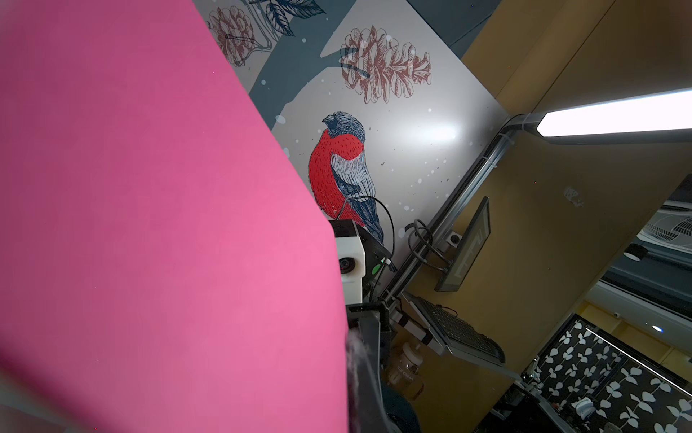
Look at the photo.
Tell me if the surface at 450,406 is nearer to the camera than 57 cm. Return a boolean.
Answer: false
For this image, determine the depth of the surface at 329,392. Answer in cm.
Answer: 6.9
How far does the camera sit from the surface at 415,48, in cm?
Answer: 61.2
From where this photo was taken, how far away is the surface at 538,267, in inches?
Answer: 33.3
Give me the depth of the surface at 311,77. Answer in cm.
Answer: 59.5
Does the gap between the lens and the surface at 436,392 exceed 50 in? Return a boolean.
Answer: false
